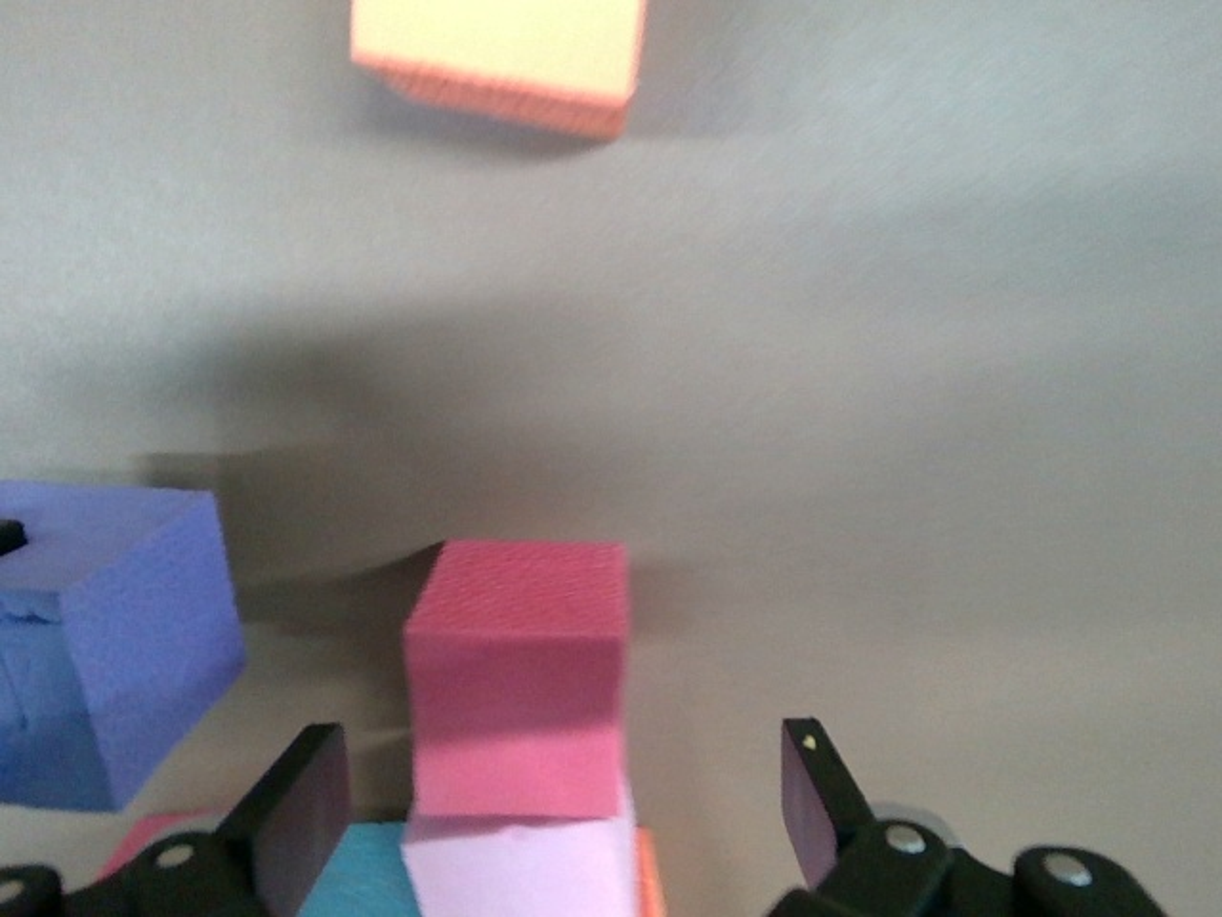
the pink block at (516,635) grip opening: 2.2in
